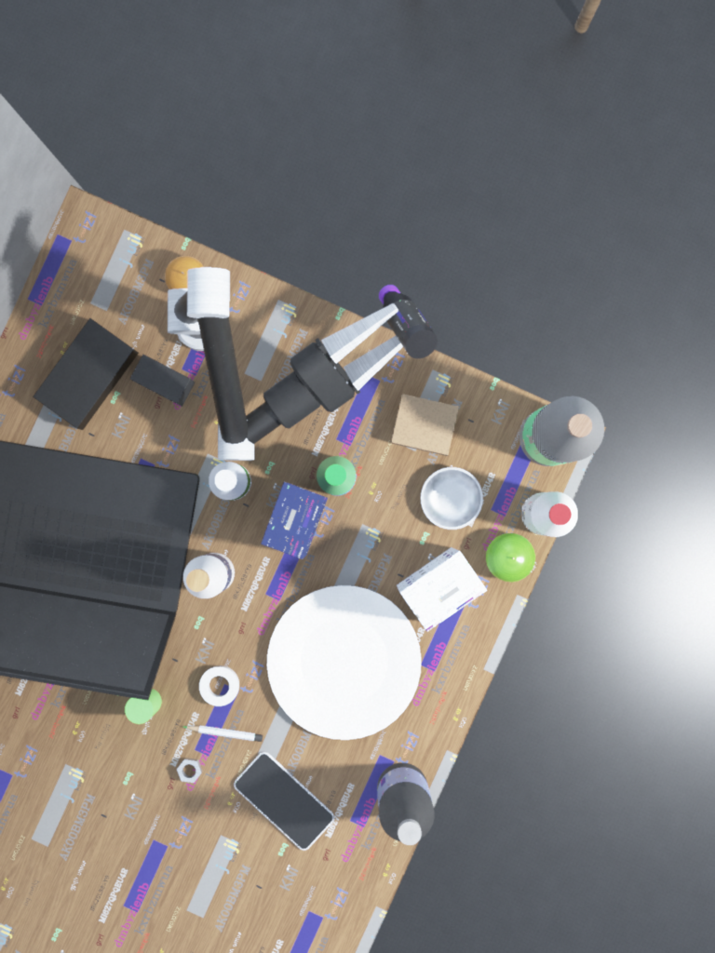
Measured from the camera, the laptop at (89, 567) is 7.1ft away.
The image puts the box at (294, 520) at a depth of 6.6ft.
Along the camera's viewing axis, the spot at (93, 364) is 7.0ft out.
The distance between the lens and the bottle at (562, 432) is 6.2ft.
The straight-line distance between the bottle at (562, 432) and the box at (294, 520) is 1.3ft.
The estimated depth of the spot at (222, 704) from the camera is 7.0ft.
